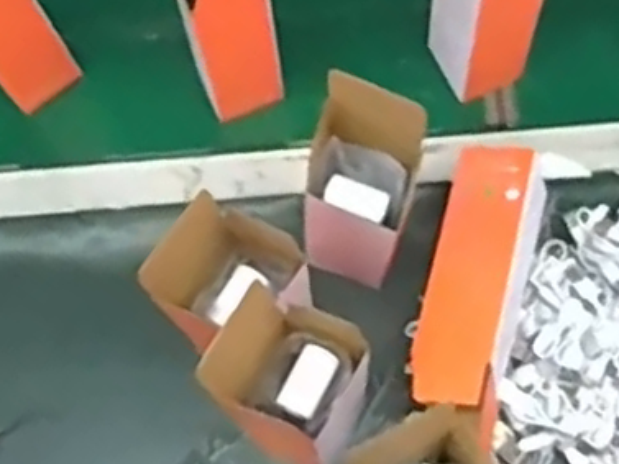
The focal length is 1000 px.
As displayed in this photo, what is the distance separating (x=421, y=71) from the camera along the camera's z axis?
0.846m

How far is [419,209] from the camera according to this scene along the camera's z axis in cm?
77.9

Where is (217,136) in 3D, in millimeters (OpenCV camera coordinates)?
(-76, -81, 847)

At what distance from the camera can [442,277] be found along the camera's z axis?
701mm

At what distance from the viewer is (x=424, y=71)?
33.41 inches

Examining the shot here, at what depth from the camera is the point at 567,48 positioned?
2.779 ft

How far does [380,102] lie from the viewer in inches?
23.21

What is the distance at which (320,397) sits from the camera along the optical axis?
1.954 ft

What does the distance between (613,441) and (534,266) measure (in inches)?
5.44

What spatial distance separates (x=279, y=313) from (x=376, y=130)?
12.4 cm

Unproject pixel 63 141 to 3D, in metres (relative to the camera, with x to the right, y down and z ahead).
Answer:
(-0.212, -0.079, 0.876)

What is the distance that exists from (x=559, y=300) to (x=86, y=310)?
36.2 centimetres

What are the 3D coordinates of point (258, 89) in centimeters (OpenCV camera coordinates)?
(-4.1, -11.8, 82.2)

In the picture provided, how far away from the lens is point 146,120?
861mm

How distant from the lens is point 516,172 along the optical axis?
2.377 feet
